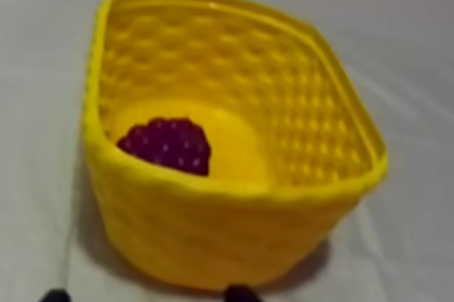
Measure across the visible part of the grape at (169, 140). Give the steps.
Physical size: about 5.9 cm
Edges: (129, 129), (209, 151)
Apparent size = sqrt((209 - 129)^2 + (151 - 129)^2) = 83 px
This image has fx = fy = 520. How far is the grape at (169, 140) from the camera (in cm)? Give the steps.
Depth = focal length * physical size / apparent size = 520 * 5.9 / 83 = 37.0 cm
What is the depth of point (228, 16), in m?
0.41
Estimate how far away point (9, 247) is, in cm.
31.9
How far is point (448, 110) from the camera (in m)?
0.57
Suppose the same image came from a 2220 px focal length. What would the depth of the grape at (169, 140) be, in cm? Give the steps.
Depth = focal length * physical size / apparent size = 2220 * 5.9 / 83 = 157.8 cm
